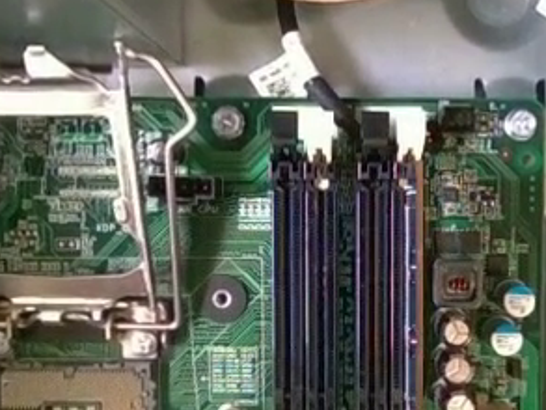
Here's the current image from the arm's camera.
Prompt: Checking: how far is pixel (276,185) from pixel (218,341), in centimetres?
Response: 4.2 cm

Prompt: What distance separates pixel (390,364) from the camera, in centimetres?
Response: 16.9 cm

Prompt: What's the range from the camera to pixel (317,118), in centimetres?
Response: 16.7 cm

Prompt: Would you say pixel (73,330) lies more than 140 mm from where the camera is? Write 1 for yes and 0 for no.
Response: 1

